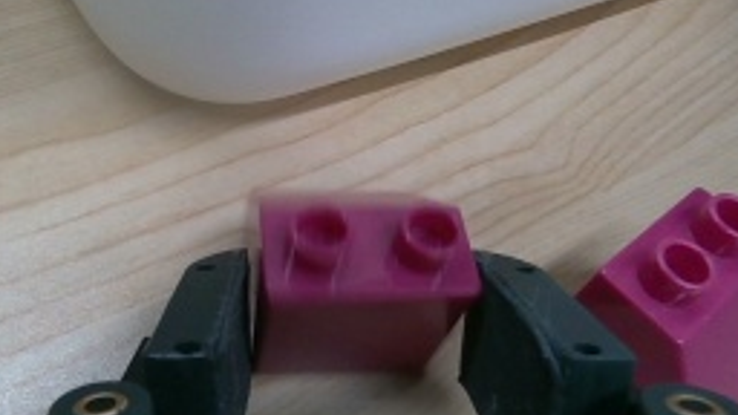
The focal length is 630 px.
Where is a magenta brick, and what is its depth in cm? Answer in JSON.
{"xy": [367, 275], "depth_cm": 8.5}
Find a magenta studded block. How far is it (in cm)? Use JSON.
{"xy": [684, 292], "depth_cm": 9.1}
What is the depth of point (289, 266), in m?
0.084
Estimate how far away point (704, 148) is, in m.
0.158
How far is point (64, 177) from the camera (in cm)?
12.6
